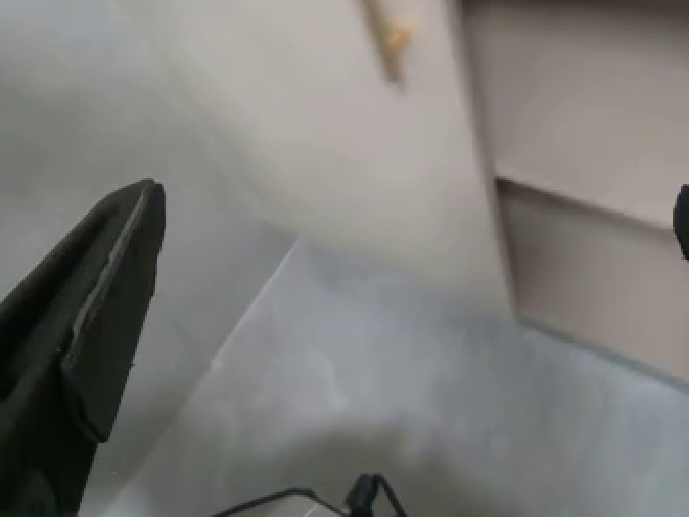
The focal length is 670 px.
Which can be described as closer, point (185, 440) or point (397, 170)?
point (397, 170)

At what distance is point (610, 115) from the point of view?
0.601 metres

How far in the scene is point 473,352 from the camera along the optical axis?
37.92 inches

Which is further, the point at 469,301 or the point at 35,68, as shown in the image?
the point at 469,301

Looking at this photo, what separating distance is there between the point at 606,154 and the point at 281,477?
25.23 inches

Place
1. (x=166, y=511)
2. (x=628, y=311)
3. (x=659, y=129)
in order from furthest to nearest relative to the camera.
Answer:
(x=166, y=511) > (x=628, y=311) > (x=659, y=129)

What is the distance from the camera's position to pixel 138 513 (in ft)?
3.324

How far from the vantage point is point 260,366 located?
106.1 cm

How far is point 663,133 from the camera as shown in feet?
1.885

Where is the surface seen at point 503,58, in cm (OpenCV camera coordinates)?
(16.6, -20.8, 67.3)

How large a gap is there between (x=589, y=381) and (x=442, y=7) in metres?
0.625

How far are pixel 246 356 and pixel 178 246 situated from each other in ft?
0.776

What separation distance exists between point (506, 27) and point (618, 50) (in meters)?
0.121

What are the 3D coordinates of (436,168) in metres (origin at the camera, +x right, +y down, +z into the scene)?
(0.087, -0.085, 0.616)

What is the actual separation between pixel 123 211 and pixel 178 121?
0.771 m

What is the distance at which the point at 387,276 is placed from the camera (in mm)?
1065

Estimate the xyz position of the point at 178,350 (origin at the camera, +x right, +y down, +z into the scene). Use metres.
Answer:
(-0.245, 0.135, 1.017)

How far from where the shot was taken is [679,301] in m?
0.767

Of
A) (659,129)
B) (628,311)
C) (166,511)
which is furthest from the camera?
(166,511)

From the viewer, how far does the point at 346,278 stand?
108.6cm

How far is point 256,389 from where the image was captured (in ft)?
3.428

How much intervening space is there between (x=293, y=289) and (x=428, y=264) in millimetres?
337

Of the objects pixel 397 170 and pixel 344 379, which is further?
pixel 344 379
